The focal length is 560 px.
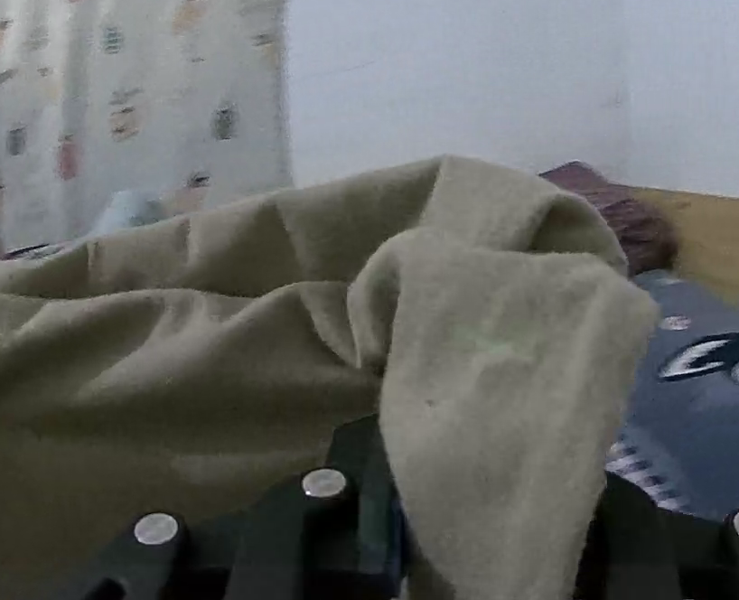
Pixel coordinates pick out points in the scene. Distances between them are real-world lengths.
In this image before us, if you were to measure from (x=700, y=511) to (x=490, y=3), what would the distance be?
1506 mm

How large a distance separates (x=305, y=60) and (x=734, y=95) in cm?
119.1

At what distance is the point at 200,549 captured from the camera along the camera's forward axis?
0.07 m

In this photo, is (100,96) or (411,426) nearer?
(411,426)

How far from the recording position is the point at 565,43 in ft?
4.97

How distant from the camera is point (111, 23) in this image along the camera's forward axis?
4.986 ft

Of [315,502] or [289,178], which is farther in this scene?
[289,178]

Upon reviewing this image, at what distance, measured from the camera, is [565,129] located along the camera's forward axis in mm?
1580

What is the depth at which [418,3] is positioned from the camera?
1501 millimetres

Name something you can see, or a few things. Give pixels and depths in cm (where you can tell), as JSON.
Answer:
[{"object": "curtain", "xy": [146, 10], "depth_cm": 151.1}, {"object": "cloth", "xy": [146, 353]}]

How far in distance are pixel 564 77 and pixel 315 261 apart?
1.67 meters

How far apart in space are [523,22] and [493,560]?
5.718ft

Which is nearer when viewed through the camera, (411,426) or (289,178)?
(411,426)

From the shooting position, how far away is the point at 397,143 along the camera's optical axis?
1.60 m

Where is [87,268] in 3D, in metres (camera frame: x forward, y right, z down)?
(0.153, -0.086, -0.007)

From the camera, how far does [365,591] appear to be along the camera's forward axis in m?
0.07

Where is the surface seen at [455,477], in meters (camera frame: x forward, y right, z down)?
(0.079, 0.012, 0.027)

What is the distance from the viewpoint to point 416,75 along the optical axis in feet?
5.10
